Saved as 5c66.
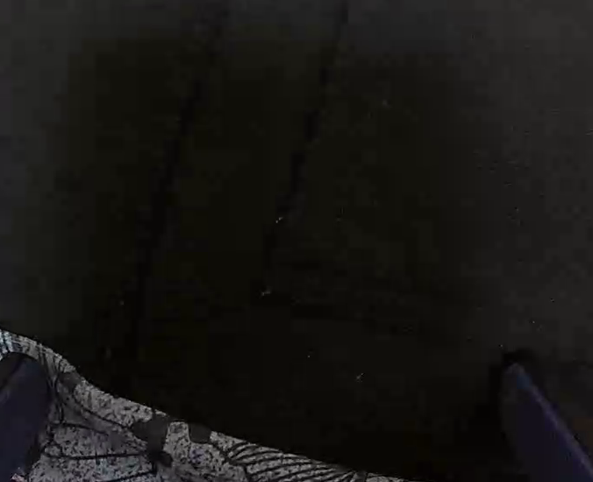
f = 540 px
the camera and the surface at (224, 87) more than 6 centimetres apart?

yes

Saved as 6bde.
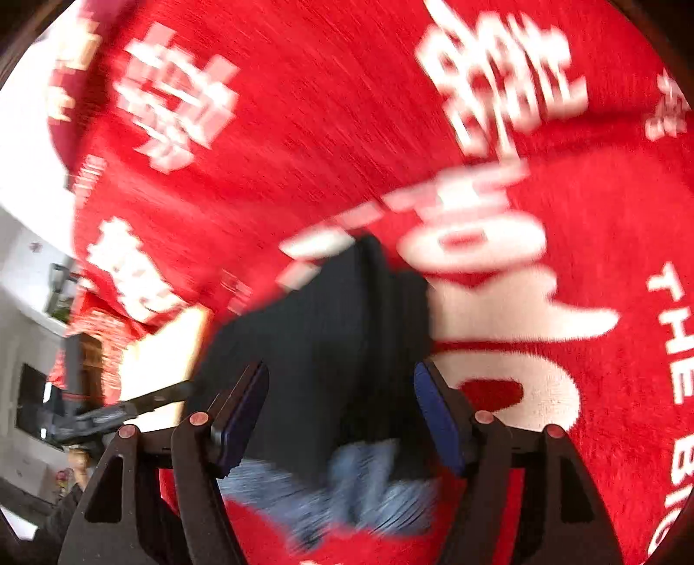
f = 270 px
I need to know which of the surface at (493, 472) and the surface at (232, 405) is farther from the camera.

the surface at (232, 405)

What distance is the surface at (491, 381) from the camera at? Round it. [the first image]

about 11 centimetres

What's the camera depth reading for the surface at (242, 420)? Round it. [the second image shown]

about 8 centimetres

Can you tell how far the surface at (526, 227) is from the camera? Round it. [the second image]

about 18 centimetres

